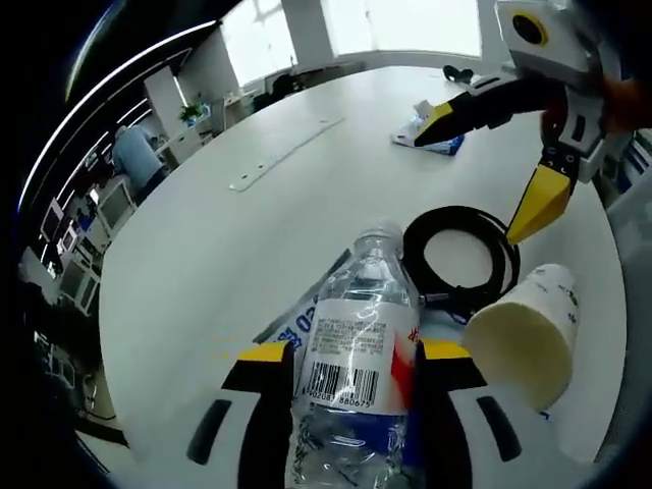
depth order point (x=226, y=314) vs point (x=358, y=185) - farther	Point (x=358, y=185)
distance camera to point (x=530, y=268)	5.7 inches
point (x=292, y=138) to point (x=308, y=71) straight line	94.7 inches
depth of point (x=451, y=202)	8.3 inches
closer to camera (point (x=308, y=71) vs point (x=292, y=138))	Point (x=292, y=138)
